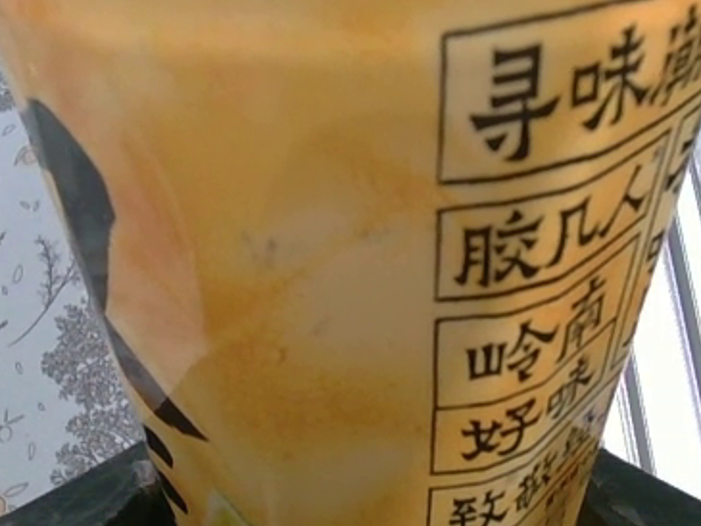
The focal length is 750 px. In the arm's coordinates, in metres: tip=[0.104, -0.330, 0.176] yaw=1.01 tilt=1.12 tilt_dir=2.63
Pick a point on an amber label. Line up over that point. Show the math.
Amber label: pixel (569, 331)
Spot straight below the gripper: (375, 407)
Error right in the image ≈ 0.025 m
Error up in the image ≈ -0.004 m
Image right, in the arm's axes = (cos(yaw), sin(yaw)) = (cos(1.01), sin(1.01)) = (0.532, 0.847)
Image up, in the arm's axes = (-sin(yaw), cos(yaw)) = (-0.847, 0.532)
Move = error right × image right + error up × image up = 0.025 × (0.532, 0.847) + (-0.004) × (-0.847, 0.532) = (0.017, 0.019) m
Target = tip + move = (0.104, -0.330) + (0.017, 0.019) = (0.121, -0.311) m
Length of the move = √(0.017² + 0.019²) = 0.025 m
Lined up to begin with (within 0.02 m)? 0.025 ≥ 0.02, so no
